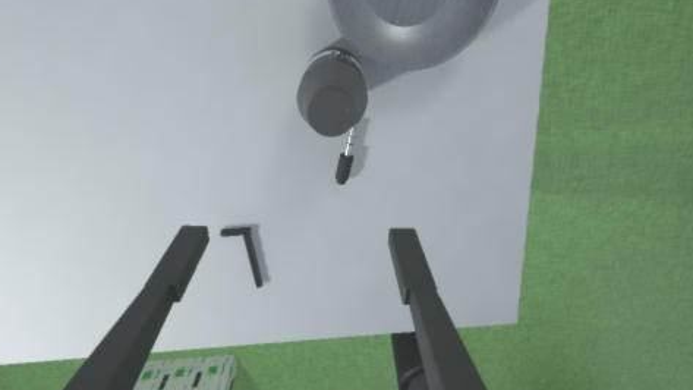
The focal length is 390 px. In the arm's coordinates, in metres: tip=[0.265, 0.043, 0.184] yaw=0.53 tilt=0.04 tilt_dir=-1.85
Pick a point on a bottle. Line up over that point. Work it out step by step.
Bottle: pixel (331, 94)
Spot straight below the gripper: (316, 123)
Offset right in the picture ~ 0.011 m
Offset up in the picture ~ 0.024 m
Picture right, in the arm's axes = (cos(yaw), sin(yaw)) = (cos(0.53), sin(0.53)) = (0.863, 0.506)
Picture up, in the arm's axes = (-sin(yaw), cos(yaw)) = (-0.506, 0.863)
Move = offset right * picture right + offset up * picture up = 0.011 * (0.863, 0.506) + 0.024 * (-0.506, 0.863) = (-0.003, 0.026) m
Target = tip + move = (0.265, 0.043) + (-0.003, 0.026) = (0.262, 0.069) m
Length of the move = sqrt((-0.003)**2 + 0.026**2) = 0.026 m
Lined up to begin with (within 0.02 m)? 0.026 >= 0.02, so no
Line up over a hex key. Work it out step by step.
Hex key: pixel (249, 249)
Spot straight below the gripper: (316, 123)
Offset right in the picture ~ -0.075 m
Offset up in the picture ~ -0.170 m
Picture right, in the arm's axes = (cos(yaw), sin(yaw)) = (cos(0.53), sin(0.53)) = (0.863, 0.506)
Picture up, in the arm's axes = (-sin(yaw), cos(yaw)) = (-0.506, 0.863)
Move = offset right * picture right + offset up * picture up = -0.075 * (0.863, 0.506) + (-0.170) * (-0.506, 0.863) = (0.021, -0.185) m
Target = tip + move = (0.265, 0.043) + (0.021, -0.185) = (0.286, -0.142) m
Length of the move = sqrt(0.021**2 + (-0.185)**2) = 0.186 m
Lined up to begin with (within 0.02 m)? 0.186 >= 0.02, so no
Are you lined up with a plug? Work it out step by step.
Plug: pixel (346, 159)
Spot straight below the gripper: (316, 123)
Offset right in the picture ~ 0.024 m
Offset up in the picture ~ -0.060 m
Picture right, in the arm's axes = (cos(yaw), sin(yaw)) = (cos(0.53), sin(0.53)) = (0.863, 0.506)
Picture up, in the arm's axes = (-sin(yaw), cos(yaw)) = (-0.506, 0.863)
Move = offset right * picture right + offset up * picture up = 0.024 * (0.863, 0.506) + (-0.060) * (-0.506, 0.863) = (0.051, -0.040) m
Target = tip + move = (0.265, 0.043) + (0.051, -0.040) = (0.316, 0.003) m
Length of the move = sqrt(0.051**2 + (-0.040)**2) = 0.065 m
Lined up (within 0.02 m)? 0.065 >= 0.02, so no
